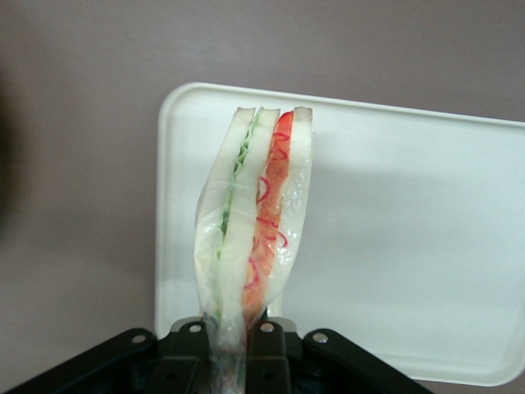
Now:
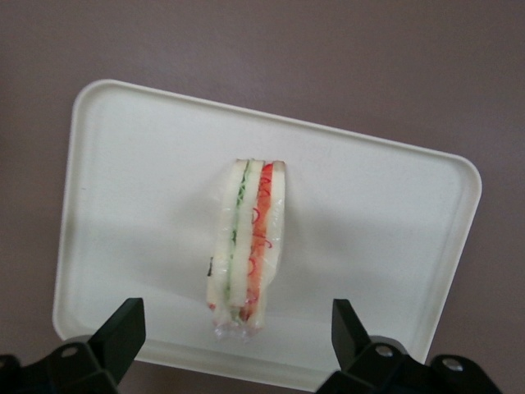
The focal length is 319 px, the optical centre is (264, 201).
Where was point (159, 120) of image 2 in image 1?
hidden
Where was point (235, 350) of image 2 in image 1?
hidden
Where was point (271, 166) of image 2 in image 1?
moved
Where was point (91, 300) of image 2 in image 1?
[192, 309]
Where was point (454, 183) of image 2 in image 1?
out of view
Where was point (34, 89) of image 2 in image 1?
[115, 102]
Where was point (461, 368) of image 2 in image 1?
on the gripper
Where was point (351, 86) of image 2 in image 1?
[460, 61]
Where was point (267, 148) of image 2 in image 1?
[366, 140]
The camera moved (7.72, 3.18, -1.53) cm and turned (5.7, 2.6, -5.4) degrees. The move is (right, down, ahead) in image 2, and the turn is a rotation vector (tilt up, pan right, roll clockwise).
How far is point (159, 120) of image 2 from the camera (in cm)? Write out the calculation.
Same point in image 1: hidden, so can't triangulate
Depth ≈ 29.4 cm
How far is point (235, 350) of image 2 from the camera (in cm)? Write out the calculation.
Same point in image 1: hidden, so can't triangulate
Depth ≈ 33.5 cm
